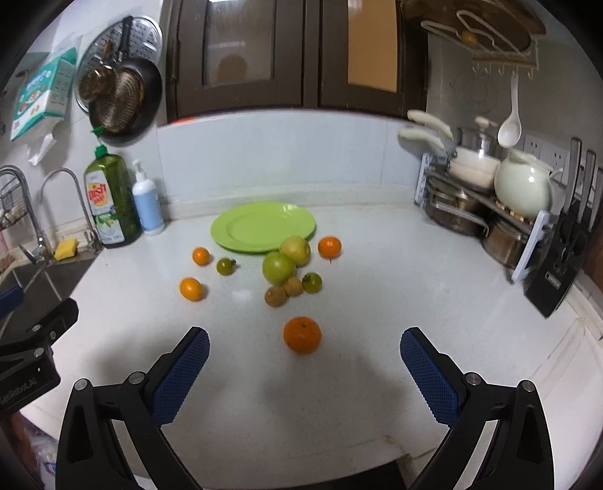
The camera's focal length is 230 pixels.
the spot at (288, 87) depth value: 47.9 cm
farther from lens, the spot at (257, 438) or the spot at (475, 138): the spot at (475, 138)
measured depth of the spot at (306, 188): 57.9 cm
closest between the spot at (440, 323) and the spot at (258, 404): the spot at (258, 404)
